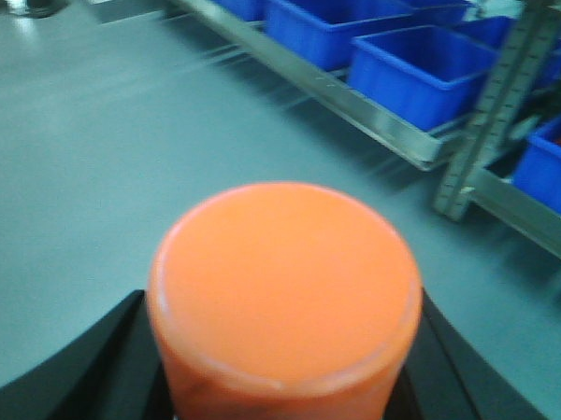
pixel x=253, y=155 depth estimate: 5.8 feet
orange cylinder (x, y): x=283, y=282
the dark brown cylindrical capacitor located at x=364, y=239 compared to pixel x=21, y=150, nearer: Can't see any dark brown cylindrical capacitor
